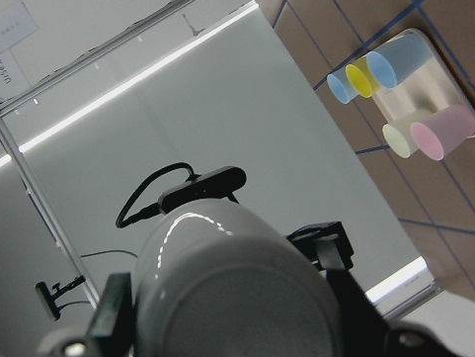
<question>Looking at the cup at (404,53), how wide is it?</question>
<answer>Best guess: 6.5cm.</answer>
